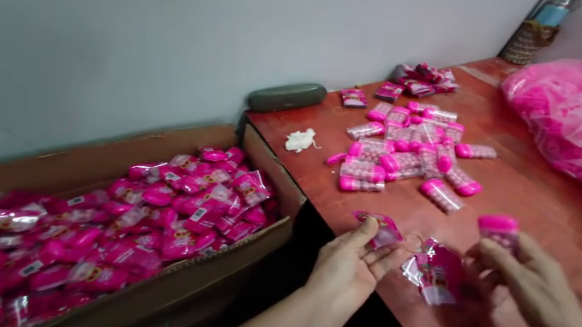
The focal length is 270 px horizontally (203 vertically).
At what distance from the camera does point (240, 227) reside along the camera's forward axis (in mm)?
507

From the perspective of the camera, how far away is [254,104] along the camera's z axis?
52.4cm

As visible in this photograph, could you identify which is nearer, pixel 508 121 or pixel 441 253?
pixel 441 253

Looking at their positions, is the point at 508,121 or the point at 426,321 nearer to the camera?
the point at 426,321

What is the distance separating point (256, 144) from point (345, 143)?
0.17 m

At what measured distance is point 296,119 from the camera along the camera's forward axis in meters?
0.54

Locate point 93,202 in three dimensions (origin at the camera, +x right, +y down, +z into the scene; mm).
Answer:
(-341, 86, 563)

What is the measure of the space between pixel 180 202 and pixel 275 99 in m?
0.29

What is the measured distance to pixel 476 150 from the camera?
44.6 centimetres

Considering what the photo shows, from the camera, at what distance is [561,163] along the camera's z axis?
0.41 metres

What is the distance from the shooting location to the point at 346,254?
0.28 meters

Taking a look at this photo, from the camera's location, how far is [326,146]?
0.49 m

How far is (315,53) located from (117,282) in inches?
43.62

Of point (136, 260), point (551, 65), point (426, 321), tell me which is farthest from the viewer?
point (551, 65)

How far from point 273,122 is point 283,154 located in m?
0.10

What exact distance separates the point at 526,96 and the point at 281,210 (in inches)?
22.85

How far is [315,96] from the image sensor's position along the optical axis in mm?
530

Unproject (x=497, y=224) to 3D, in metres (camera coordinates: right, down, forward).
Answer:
(0.236, 0.094, 0.276)

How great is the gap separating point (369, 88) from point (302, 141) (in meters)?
0.28

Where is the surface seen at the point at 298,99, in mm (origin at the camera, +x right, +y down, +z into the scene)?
(16, -172, 528)

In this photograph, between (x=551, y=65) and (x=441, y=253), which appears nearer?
(x=441, y=253)

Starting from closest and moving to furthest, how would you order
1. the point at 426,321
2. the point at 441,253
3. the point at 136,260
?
the point at 426,321, the point at 441,253, the point at 136,260

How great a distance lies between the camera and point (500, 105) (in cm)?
55.5
